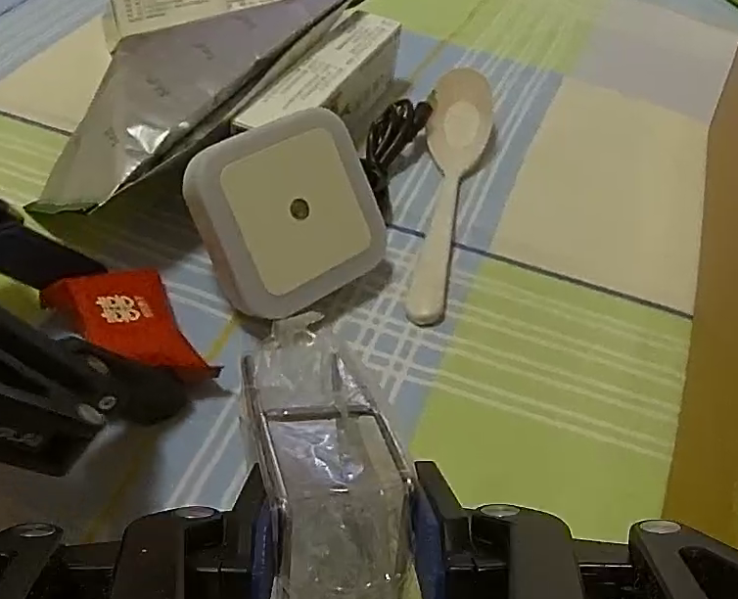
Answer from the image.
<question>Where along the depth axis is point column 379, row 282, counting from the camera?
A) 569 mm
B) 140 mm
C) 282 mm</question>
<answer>C) 282 mm</answer>
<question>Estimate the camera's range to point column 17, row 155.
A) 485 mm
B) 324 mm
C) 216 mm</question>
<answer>B) 324 mm</answer>
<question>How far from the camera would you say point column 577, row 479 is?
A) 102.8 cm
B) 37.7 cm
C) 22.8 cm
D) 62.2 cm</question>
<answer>C) 22.8 cm</answer>
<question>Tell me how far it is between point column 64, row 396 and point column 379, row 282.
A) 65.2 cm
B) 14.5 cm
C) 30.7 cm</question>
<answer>B) 14.5 cm</answer>
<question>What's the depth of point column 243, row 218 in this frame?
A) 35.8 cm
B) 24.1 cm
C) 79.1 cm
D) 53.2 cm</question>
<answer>B) 24.1 cm</answer>
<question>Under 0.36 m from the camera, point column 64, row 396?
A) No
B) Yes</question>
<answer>B) Yes</answer>
